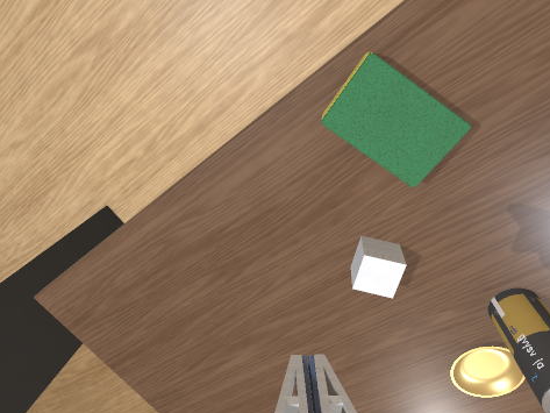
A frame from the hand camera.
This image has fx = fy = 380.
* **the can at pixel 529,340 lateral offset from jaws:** Right by 240 millimetres.
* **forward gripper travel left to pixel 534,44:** 284 millimetres.
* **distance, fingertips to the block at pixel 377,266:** 299 millimetres.
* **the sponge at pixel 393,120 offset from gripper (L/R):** Right by 103 millimetres.
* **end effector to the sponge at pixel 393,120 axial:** 258 millimetres.
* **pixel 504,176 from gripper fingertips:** 356 millimetres.
